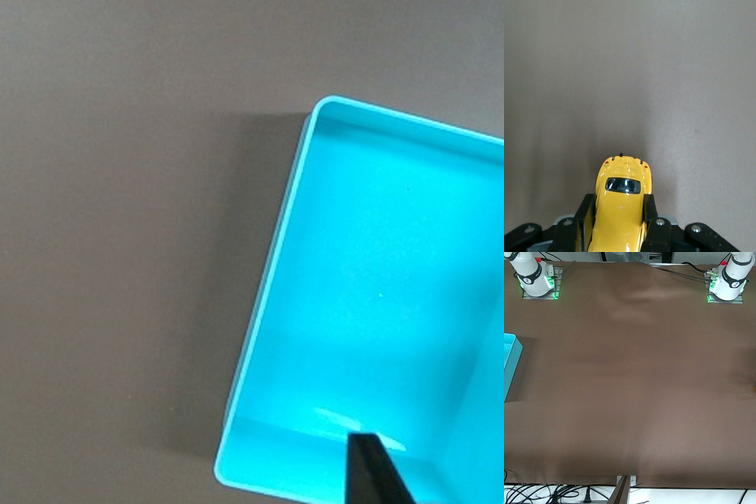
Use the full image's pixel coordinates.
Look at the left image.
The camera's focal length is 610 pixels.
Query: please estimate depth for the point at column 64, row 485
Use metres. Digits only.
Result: 0.602
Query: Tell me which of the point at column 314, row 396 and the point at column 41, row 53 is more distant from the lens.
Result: point at column 314, row 396
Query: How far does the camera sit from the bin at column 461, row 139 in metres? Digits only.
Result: 0.487
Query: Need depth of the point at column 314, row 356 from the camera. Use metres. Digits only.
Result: 0.588
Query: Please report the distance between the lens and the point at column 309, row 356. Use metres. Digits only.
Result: 0.588
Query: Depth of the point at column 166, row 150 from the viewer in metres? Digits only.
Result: 0.537
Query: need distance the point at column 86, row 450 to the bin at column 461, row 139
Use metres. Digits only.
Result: 0.449
